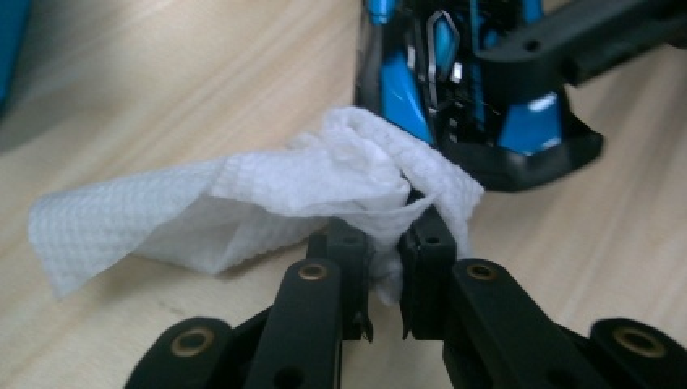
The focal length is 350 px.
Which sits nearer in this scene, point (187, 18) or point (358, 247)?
point (358, 247)

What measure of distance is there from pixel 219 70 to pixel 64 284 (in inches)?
3.32

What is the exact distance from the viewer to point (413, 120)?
0.101m

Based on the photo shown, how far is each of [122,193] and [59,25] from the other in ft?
0.314

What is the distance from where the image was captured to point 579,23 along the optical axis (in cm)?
7.7

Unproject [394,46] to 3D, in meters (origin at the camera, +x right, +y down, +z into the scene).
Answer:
(0.016, -0.046, 0.108)

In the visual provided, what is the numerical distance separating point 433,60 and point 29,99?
13.4 cm

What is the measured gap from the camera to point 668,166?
0.138m

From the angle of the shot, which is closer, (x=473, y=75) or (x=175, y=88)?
(x=473, y=75)

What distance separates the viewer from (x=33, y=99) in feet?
0.389

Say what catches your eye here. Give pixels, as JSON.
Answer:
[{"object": "white wet wipe", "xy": [245, 195]}]

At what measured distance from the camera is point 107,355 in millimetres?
97

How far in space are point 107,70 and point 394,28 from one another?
0.335 feet

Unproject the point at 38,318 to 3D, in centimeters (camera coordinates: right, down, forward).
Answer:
(-8.6, 3.5, 9.8)

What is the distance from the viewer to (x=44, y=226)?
0.274 feet

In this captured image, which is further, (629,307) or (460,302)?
(629,307)

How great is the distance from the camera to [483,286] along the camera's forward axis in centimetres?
5.9

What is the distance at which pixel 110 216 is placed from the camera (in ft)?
0.262
